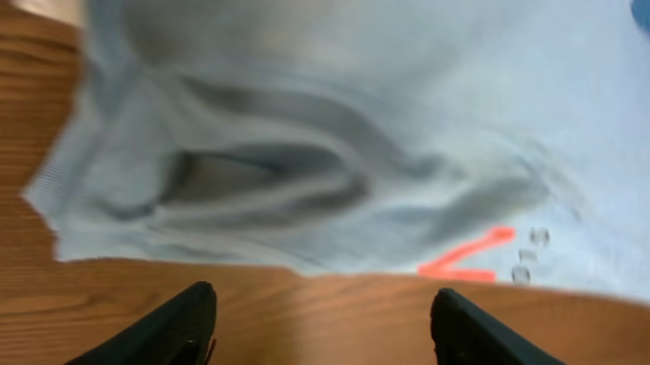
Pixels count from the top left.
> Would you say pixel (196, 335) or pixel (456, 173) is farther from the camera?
Pixel (456, 173)
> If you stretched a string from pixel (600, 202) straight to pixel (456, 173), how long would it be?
Roughly 94 millimetres
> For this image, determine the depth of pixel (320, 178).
Roughly 170 millimetres
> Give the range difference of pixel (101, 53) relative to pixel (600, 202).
Roughly -57 millimetres
